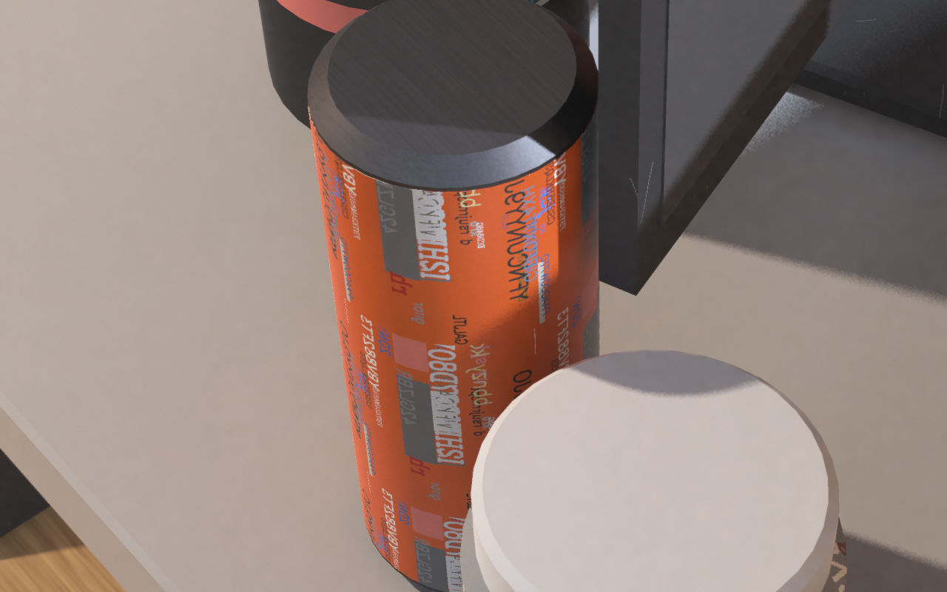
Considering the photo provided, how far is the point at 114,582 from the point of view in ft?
5.15

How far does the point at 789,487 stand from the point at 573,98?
78 mm

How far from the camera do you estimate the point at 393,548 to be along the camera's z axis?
0.47 metres

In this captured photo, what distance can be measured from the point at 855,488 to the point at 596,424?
128 mm

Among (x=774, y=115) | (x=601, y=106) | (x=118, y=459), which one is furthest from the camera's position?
(x=774, y=115)

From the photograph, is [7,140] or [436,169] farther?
[7,140]

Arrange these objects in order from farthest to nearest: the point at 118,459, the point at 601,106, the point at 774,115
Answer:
1. the point at 774,115
2. the point at 118,459
3. the point at 601,106

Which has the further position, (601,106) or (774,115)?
(774,115)

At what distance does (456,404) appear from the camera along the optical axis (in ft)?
1.40

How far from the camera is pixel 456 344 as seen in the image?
1.352ft

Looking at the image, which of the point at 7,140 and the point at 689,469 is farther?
the point at 7,140

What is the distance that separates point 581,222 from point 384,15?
53 mm

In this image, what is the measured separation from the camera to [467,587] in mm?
388

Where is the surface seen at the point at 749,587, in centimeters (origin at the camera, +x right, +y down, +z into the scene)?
(4.6, 4.8, 36.2)

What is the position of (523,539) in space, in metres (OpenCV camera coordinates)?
(0.008, 0.041, 0.371)

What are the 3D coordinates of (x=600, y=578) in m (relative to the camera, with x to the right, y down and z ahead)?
(0.021, 0.047, 0.365)

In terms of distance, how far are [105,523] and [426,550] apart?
8.1 cm

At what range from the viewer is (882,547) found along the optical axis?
0.48 metres

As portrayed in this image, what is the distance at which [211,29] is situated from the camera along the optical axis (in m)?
0.61

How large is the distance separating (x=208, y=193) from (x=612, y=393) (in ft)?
0.67

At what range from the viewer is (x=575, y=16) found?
0.57m

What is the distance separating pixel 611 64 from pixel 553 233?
0.137 ft

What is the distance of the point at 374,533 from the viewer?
1.575ft
